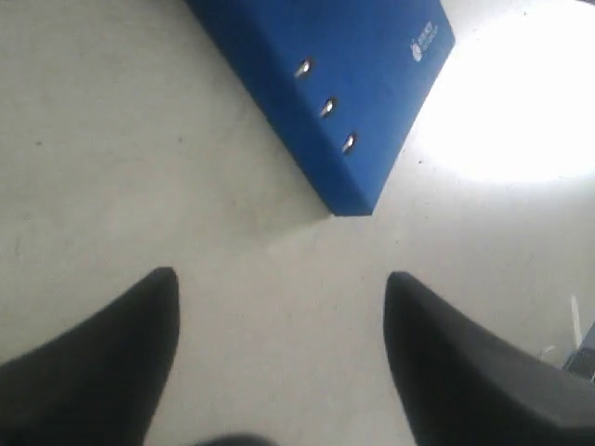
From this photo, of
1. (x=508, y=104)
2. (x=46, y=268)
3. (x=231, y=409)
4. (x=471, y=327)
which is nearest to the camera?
(x=471, y=327)

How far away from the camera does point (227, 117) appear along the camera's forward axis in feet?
0.582

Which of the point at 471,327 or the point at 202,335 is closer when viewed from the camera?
the point at 471,327

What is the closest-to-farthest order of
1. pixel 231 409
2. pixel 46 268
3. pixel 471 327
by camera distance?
pixel 471 327 < pixel 46 268 < pixel 231 409

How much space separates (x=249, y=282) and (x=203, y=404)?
0.046 meters

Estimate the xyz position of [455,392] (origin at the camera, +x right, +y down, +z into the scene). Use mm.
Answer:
(29, 34, 83)

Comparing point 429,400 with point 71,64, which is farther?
point 71,64

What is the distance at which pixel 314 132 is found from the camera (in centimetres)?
18.1

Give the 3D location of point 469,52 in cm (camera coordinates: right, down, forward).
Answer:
(12.3, -10.7, 32.9)

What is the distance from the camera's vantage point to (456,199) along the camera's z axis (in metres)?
0.302

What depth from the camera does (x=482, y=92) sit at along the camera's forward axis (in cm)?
34.1

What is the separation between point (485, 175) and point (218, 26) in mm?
241

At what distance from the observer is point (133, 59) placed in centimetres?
15.5

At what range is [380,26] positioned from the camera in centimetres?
20.8

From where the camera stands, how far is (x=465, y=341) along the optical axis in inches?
3.35

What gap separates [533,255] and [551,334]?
0.080m

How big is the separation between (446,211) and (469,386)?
0.227m

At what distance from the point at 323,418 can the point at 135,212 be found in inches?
5.05

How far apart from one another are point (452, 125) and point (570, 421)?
27.0 centimetres

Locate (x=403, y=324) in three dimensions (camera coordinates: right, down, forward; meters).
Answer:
(0.026, 0.029, 0.110)

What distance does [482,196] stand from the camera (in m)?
0.330

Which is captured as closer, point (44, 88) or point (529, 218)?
point (44, 88)

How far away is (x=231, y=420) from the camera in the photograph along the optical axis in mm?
174
